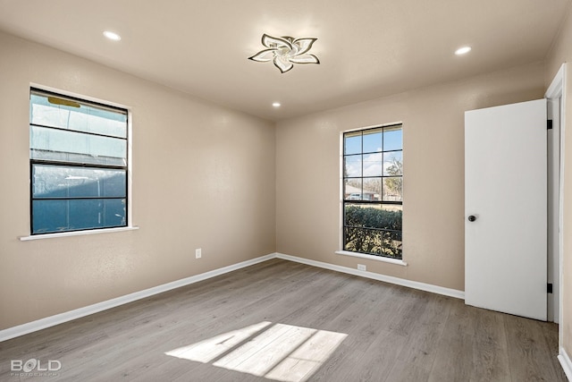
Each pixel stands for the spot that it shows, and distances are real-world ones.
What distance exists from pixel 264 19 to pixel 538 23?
2.22 meters

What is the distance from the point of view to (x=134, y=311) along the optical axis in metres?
2.86

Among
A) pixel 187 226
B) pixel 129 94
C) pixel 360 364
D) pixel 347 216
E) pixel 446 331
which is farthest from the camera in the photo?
pixel 347 216

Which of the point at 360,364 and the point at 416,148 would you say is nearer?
the point at 360,364

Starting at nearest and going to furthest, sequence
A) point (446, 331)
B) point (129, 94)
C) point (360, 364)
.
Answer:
1. point (360, 364)
2. point (446, 331)
3. point (129, 94)

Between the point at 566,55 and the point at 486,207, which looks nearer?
the point at 566,55

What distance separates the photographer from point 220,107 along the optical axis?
4176mm

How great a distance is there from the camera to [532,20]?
214 cm

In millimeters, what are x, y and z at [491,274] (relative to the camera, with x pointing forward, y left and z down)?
(2844, -2166, 878)

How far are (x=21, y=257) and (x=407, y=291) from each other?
4.11 metres

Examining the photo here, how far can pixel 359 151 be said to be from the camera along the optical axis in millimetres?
4211

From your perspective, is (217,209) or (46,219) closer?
(46,219)

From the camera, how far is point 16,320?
7.77 feet

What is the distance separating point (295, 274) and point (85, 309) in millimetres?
2614

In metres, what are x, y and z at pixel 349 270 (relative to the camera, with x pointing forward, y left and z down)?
(4.19, -0.98, 1.24)

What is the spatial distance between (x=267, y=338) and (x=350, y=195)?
2.61 meters

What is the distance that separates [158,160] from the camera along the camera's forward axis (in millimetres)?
3400

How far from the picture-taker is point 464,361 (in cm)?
202

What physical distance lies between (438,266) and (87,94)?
176 inches

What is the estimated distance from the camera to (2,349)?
2.16 metres

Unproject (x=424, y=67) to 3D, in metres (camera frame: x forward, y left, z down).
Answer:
(2.94, -1.52, -1.35)

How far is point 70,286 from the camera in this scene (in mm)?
2670

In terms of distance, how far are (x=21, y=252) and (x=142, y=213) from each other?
3.57 feet
